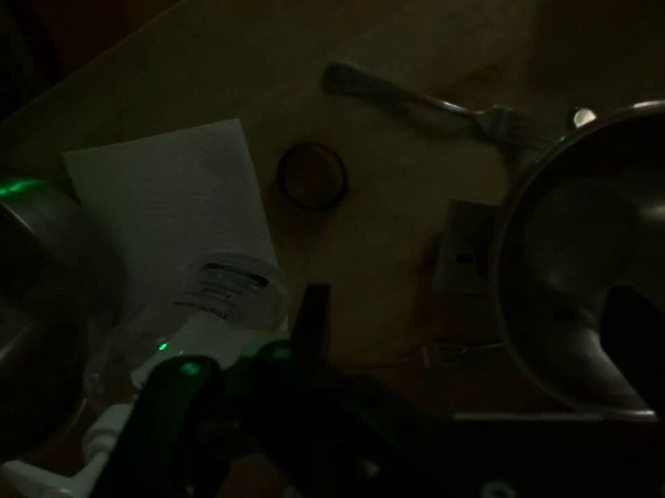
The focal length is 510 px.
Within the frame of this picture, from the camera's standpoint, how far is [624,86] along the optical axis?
38.8 centimetres

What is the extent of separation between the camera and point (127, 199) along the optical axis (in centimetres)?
46.7

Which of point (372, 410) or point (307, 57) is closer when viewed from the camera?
point (372, 410)

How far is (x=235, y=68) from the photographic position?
426 mm

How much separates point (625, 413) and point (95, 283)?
400 millimetres

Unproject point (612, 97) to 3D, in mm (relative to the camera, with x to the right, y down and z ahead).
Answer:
(223, -122, 392)

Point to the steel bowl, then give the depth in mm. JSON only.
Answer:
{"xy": [650, 255], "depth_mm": 412}

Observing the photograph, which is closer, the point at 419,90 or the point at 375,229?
the point at 419,90

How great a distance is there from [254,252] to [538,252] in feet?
0.83

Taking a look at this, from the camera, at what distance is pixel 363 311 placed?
0.48m

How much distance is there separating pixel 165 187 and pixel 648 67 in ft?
1.35

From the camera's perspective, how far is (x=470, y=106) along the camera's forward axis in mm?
409

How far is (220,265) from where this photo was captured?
0.44 metres

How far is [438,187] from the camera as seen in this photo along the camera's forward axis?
433 mm

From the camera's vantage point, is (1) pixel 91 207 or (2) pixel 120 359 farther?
(1) pixel 91 207

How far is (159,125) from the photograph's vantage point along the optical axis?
45.1cm

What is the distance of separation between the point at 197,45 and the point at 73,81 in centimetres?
11.4

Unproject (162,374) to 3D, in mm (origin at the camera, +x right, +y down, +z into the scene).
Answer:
(-35, 26, 108)
